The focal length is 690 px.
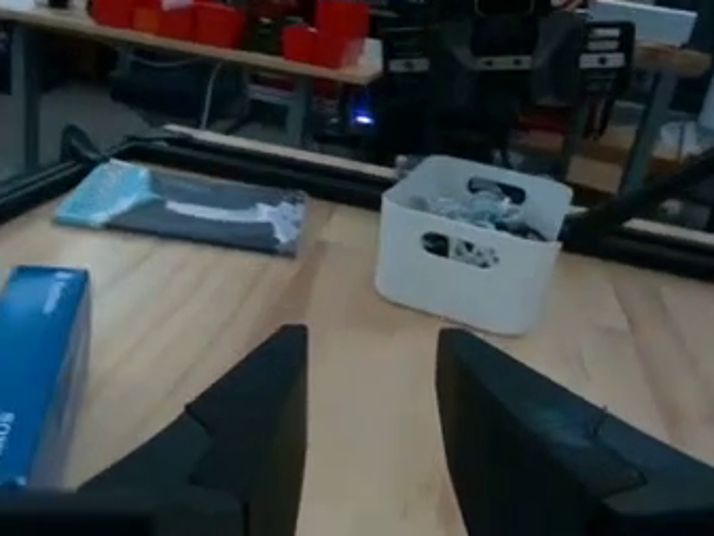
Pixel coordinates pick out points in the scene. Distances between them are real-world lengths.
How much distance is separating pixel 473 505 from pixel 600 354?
1.584ft

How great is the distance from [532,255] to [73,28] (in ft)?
7.309

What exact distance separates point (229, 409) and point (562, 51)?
482mm

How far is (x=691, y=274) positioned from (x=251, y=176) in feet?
1.605

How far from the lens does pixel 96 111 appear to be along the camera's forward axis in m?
3.700

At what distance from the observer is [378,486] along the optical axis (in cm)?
36.2

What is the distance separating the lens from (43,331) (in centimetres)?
31.3

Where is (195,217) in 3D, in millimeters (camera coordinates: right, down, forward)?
(-152, -48, 638)

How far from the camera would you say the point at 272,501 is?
74 millimetres

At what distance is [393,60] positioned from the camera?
21.22 inches

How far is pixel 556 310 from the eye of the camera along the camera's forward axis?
0.601 m

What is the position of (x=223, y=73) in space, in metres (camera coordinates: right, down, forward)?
(-0.534, -0.776, 2.677)

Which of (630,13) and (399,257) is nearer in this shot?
(399,257)

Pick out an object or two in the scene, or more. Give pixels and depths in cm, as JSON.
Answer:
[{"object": "bin", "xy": [471, 244], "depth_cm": 50.8}]

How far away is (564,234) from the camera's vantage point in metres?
0.748

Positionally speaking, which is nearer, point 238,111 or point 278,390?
point 278,390

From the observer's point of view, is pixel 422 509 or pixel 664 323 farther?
pixel 664 323

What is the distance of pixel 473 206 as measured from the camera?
2.101 ft
